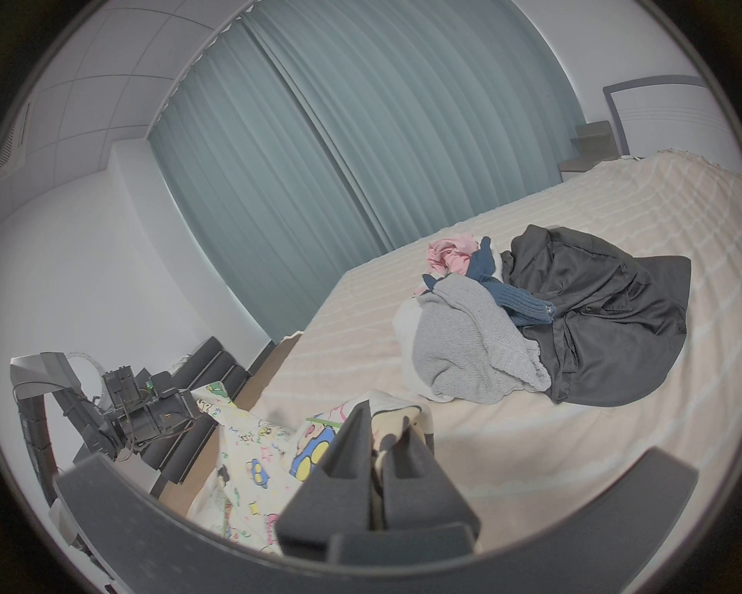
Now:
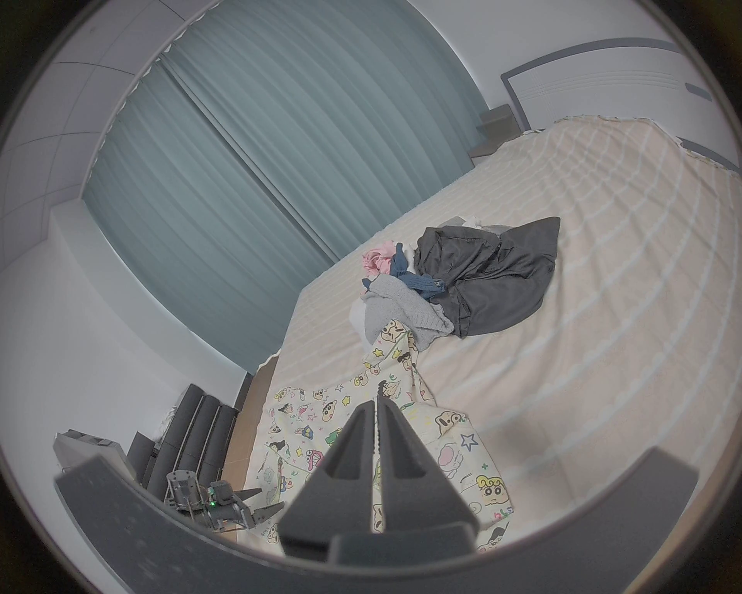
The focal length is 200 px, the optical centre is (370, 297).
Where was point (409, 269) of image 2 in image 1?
[497, 277]
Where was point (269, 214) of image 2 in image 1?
[330, 185]
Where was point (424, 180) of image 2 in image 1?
[506, 184]
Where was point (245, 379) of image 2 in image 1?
[267, 346]
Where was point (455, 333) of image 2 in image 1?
[549, 393]
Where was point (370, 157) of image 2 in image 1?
[451, 145]
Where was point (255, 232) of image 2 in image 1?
[312, 201]
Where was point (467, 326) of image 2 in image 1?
[570, 387]
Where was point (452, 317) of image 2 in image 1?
[551, 366]
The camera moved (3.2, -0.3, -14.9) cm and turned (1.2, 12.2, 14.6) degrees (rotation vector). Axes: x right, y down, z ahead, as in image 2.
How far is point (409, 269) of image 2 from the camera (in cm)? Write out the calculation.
Match in image 1: (497, 277)
Lens distortion: too large to triangulate
Depth by eye ≈ 48.8 cm
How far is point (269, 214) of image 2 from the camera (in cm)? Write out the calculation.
Match in image 1: (330, 185)
Lens distortion: too large to triangulate
Depth by eye ≈ 128.9 cm
